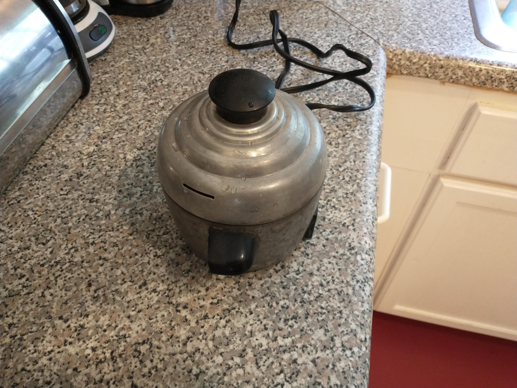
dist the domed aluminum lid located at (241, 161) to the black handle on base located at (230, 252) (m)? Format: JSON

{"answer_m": 0.081}

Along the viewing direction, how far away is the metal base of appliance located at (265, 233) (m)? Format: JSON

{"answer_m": 0.460}

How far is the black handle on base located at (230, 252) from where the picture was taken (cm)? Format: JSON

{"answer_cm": 44.0}

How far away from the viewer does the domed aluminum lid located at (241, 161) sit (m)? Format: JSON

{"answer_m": 0.427}

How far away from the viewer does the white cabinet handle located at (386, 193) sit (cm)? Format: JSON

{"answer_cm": 80.4}

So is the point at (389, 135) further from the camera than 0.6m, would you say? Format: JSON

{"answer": true}

